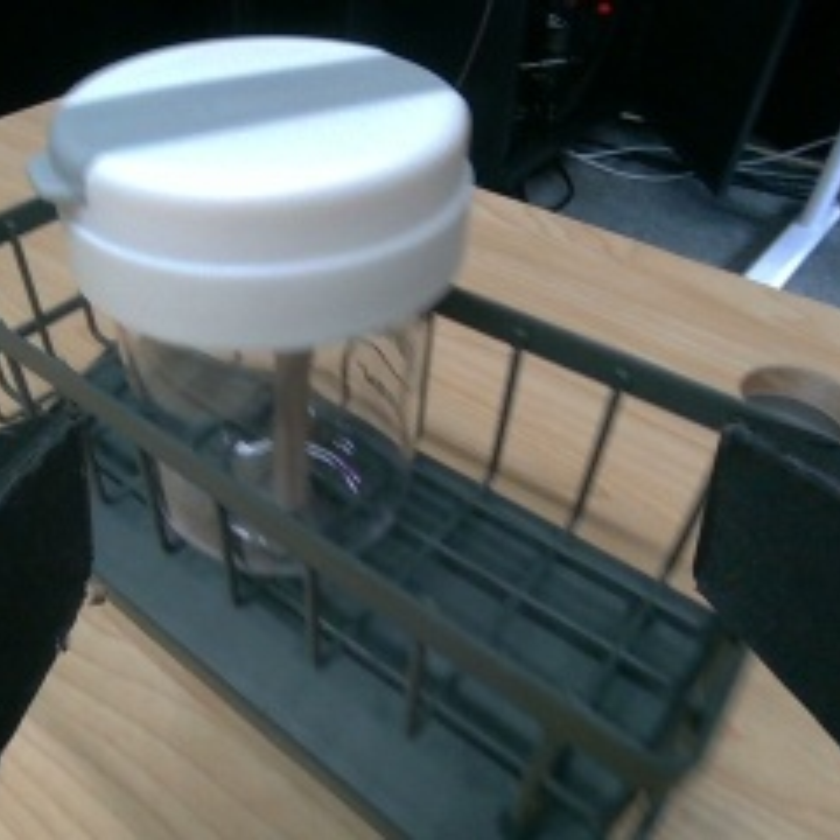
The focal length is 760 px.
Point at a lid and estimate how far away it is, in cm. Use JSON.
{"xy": [253, 173], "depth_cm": 12.0}
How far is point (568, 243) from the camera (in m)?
0.42
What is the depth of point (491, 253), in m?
0.42
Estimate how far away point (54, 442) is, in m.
0.08
